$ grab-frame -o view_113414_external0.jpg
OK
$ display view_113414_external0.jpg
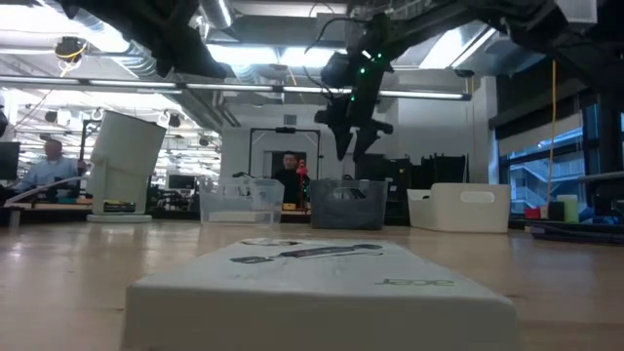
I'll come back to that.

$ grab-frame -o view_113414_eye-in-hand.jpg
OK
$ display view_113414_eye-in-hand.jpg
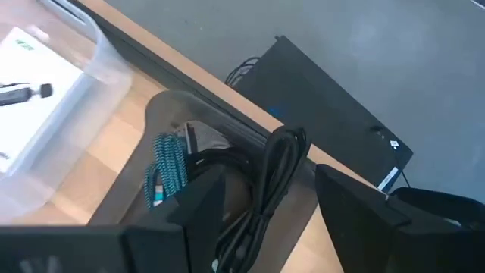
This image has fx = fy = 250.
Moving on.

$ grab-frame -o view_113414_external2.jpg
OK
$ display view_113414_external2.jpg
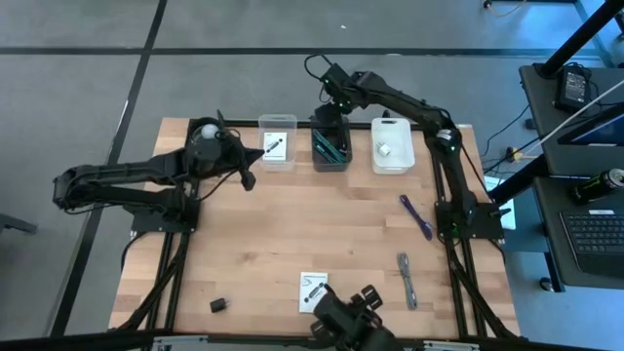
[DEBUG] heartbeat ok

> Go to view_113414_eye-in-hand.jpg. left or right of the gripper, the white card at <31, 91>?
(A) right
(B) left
(B) left
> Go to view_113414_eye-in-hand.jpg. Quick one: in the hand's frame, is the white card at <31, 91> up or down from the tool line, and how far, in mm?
up 15 millimeters
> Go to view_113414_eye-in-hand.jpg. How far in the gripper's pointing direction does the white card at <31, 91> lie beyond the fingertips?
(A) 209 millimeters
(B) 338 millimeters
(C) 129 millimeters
(C) 129 millimeters
